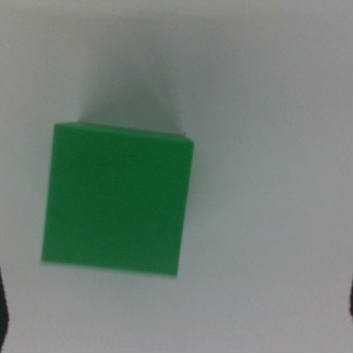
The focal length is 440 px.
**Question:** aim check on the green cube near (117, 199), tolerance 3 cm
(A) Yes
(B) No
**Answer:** (A) Yes

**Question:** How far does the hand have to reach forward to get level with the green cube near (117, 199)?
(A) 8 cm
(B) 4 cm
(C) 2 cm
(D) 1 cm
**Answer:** (B) 4 cm

